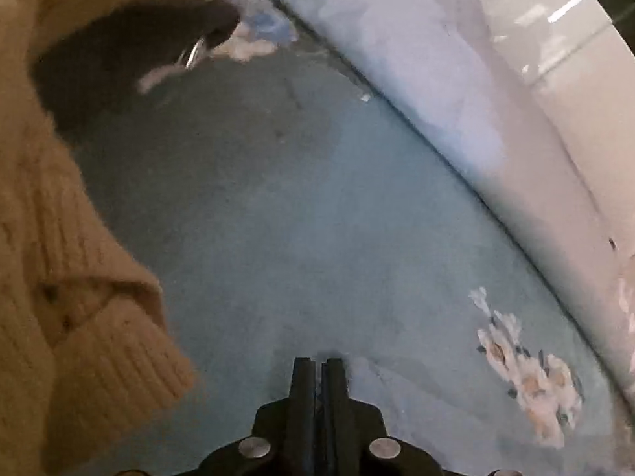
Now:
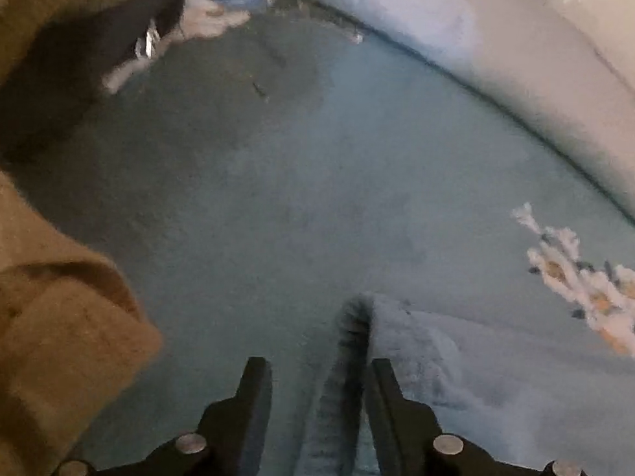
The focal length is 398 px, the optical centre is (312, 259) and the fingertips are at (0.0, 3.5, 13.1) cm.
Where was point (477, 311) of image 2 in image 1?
[430, 380]
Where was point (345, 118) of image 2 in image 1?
[349, 176]
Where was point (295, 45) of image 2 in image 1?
[312, 90]
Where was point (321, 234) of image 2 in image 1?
[319, 287]
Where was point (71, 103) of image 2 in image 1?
[105, 90]
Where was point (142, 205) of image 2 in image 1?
[161, 221]
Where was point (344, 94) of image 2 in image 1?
[350, 151]
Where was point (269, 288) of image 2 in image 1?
[270, 332]
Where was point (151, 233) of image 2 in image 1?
[168, 253]
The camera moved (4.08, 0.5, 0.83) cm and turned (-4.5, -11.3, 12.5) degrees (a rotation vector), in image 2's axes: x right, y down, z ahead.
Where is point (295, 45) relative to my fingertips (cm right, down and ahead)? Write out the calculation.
Same point in image 1: (312, 90)
Lens distortion: large, but it has little effect on this depth
With the camera's turn undone = (312, 90) rotated by (4.5, 11.3, -12.5) degrees = (350, 45)
Disparity in x = 350 - 295 = 55 px
Pixels from centre = 350 - 312 = 38 px
Depth = (focal length * move right - pixels from centre * move ahead) / disparity = (398 * 4.08 - 38 * 0.83) / 55 = (1623.84 - 31.54) / 55 = 1592.3 / 55 = 29.0 cm
Right of the camera: about -1.4 cm
Down from the camera: about -17.5 cm
Offset = (right, down, depth) - fingertips = (-1.4, -17.5, 29.0) - (0.0, 3.5, 13.1) = (-1.4, -21.0, 15.9) cm
Between the fingers? no
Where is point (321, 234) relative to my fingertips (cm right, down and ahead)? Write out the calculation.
Same point in image 1: (319, 287)
Lens distortion: small
With the camera's turn undone = (319, 287) rotated by (4.5, 11.3, -12.5) degrees = (401, 245)
Disparity in x = 401 - 321 = 80 px
Pixels from centre = 401 - 312 = 89 px
Depth = (focal length * move right - pixels from centre * move ahead) / disparity = (398 * 4.08 - 89 * 0.83) / 80 = (1623.84 - 73.87) / 80 = 1549.97 / 80 = 19.4 cm
Right of the camera = (x - centre x) * depth / focal length = (321 - 312) * 19.4 / 398 = 0.4 cm
Down from the camera = (y - centre y) * depth / focal length = (234 - 259) * 19.4 / 398 = -1.2 cm
Offset = (right, down, depth) - fingertips = (0.4, -1.2, 19.4) - (0.0, 3.5, 13.1) = (0.4, -4.7, 6.3) cm
Between the fingers? no
